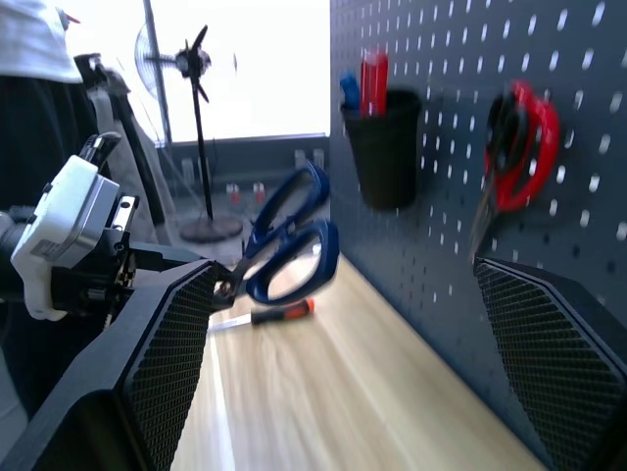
sensor-to-scissors near (289, 241) distance = 20 cm.
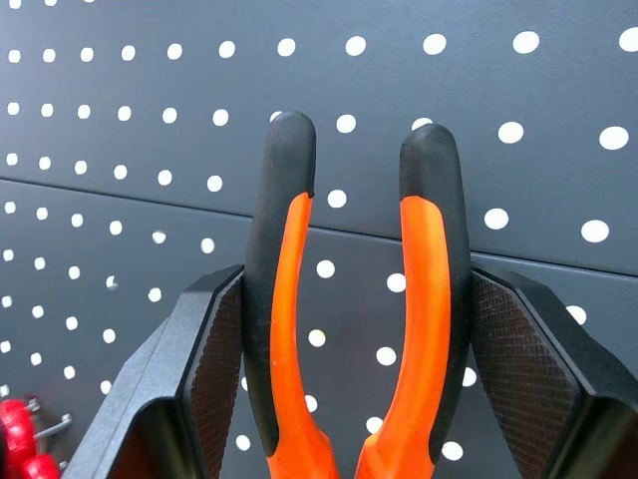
sensor-to-orange-handled pliers near (419, 300) distance = 8 cm.
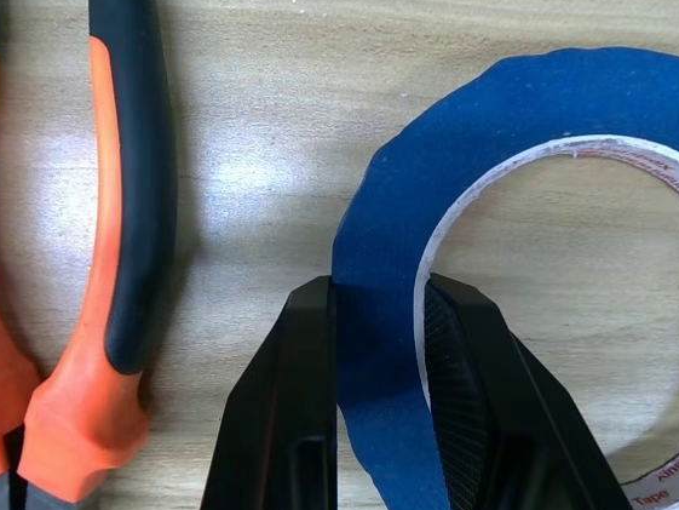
sensor-to-point (6, 98) distance = 10 cm.
